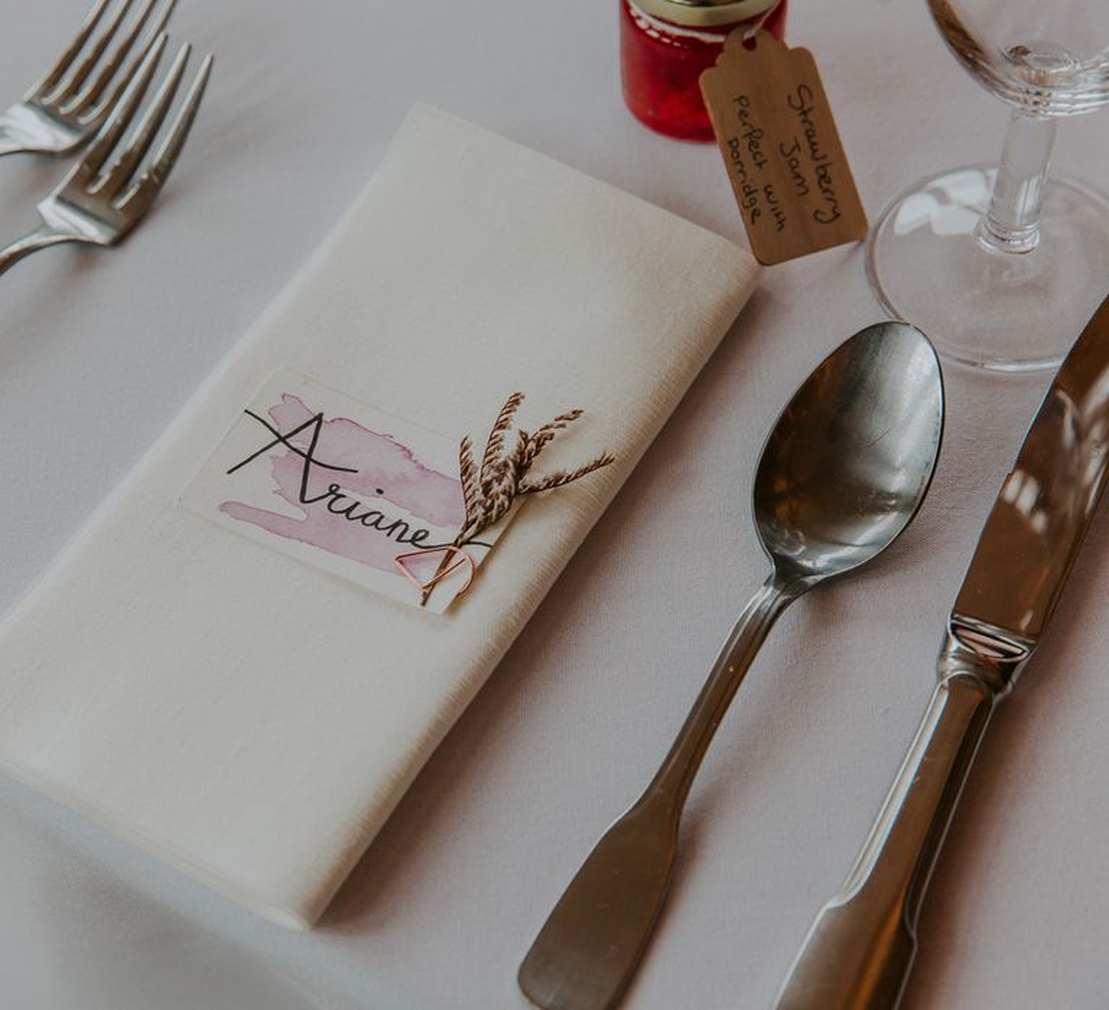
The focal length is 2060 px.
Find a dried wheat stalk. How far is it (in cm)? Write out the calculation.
Position in the image: (509, 472)
Edge pixels: (420, 600), (581, 410)
Apparent size = √((581 - 420)² + (600 - 410)²) = 249 px
Real size ≈ 6.2 cm
Depth = focal length · real size / apparent size = 2060 · 6.2 / 249 = 51.3 cm
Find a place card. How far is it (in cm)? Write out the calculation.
Position in the image: (342, 491)
Edge pixels: (224, 439), (484, 554)
Apparent size = √((484 - 224)² + (554 - 439)²) = 284 px
Real size ≈ 7.0 cm
Depth = focal length · real size / apparent size = 2060 · 7.0 / 284 = 50.8 cm
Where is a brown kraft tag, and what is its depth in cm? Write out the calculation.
Position in the image: (781, 150)
Edge pixels: (738, 29), (816, 248)
Apparent size = √((816 - 738)² + (248 - 29)²) = 232 px
Real size ≈ 6.3 cm
Depth = focal length · real size / apparent size = 2060 · 6.3 / 232 = 55.9 cm
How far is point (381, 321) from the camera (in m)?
0.544
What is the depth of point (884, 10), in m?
0.633
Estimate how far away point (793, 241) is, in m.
0.559
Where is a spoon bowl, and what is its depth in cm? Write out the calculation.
Position in the image: (851, 455)
Edge pixels: (790, 576), (914, 328)
Apparent size = √((914 - 790)² + (576 - 328)²) = 277 px
Real size ≈ 7.0 cm
Depth = focal length · real size / apparent size = 2060 · 7.0 / 277 = 52.1 cm
